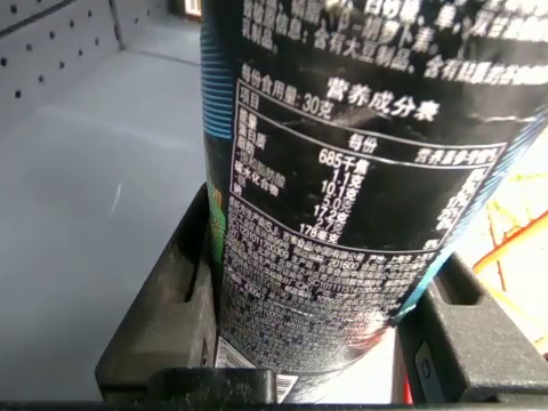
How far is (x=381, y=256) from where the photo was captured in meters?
0.065

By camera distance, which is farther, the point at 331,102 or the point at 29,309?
the point at 29,309

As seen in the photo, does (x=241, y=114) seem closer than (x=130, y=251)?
Yes

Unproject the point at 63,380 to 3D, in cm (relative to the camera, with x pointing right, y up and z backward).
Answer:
(-8.8, -7.3, -15.2)

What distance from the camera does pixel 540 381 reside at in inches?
2.62

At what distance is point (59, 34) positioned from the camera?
0.288 m

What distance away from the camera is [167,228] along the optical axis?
0.212 meters

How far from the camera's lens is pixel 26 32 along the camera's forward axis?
0.850 ft

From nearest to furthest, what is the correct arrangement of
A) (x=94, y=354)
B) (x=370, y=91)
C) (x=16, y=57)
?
(x=370, y=91) < (x=94, y=354) < (x=16, y=57)

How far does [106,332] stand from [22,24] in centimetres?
22.5

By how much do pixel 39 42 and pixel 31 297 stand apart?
0.651 ft

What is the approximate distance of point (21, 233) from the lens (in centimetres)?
19.4

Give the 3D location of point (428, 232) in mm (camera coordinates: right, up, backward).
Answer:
(26, -4, -62)

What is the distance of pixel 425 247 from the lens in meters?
0.065

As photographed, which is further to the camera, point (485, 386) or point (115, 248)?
point (115, 248)

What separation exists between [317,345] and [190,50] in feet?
1.061

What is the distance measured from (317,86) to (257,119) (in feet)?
0.036

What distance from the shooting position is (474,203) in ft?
0.200

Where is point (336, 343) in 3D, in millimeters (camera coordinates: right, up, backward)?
(14, -32, -85)

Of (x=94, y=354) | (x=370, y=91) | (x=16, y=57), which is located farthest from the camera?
(x=16, y=57)

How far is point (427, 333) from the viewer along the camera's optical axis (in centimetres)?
8.2

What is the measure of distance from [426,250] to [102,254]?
0.570ft

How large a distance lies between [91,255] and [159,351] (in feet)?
0.472
